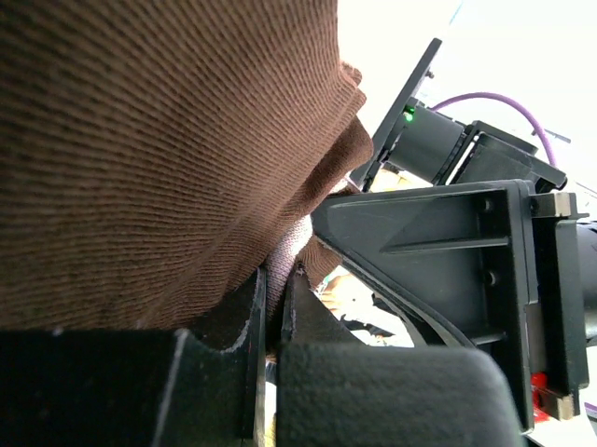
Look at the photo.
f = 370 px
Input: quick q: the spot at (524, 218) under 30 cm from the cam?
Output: Yes.
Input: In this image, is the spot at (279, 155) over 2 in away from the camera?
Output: Yes.
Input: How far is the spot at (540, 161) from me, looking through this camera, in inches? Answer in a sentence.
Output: The spot at (540, 161) is at a depth of 12.1 in.
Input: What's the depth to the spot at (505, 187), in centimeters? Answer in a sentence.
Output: The camera is separated from the spot at (505, 187) by 13.8 cm.
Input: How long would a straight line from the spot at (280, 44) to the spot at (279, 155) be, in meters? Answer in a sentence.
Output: The distance of the spot at (280, 44) from the spot at (279, 155) is about 0.034 m.
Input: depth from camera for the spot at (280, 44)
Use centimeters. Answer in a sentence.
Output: The distance between the lens and the spot at (280, 44) is 8.2 cm.
